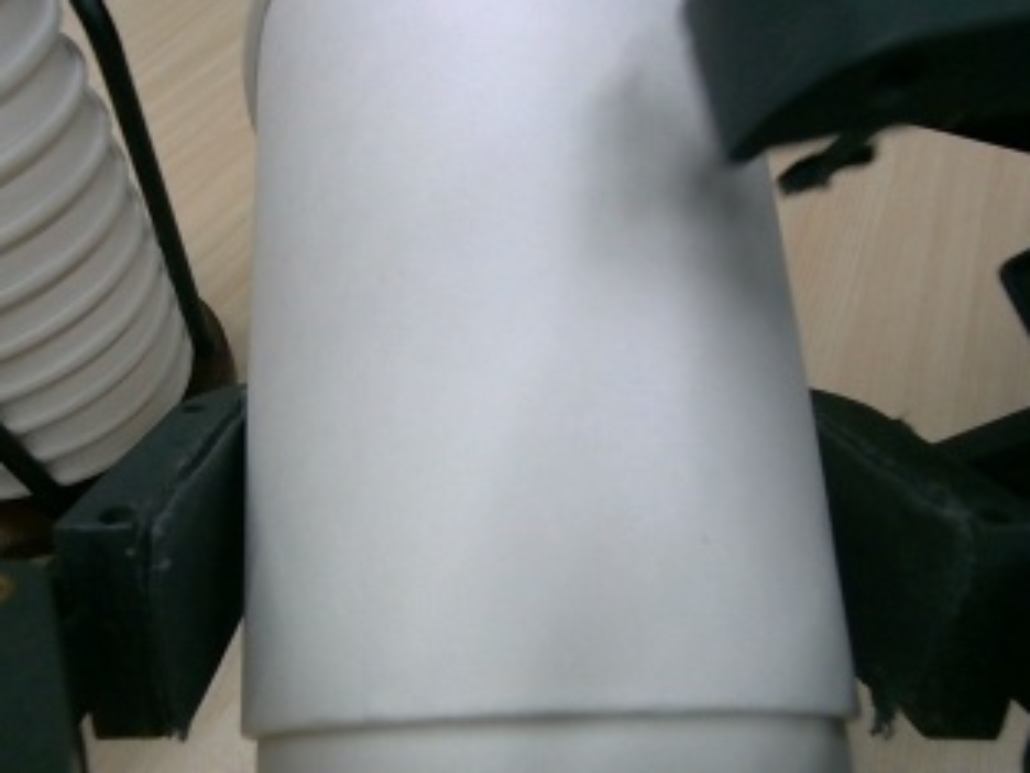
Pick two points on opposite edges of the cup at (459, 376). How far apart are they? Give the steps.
Actual size ≈ 6.0 cm
Opposite edges: (249, 376), (803, 376)
Apparent size = 803 − 249 = 554 px
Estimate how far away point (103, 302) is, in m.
0.175
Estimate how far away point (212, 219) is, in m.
0.293
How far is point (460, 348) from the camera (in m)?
0.067
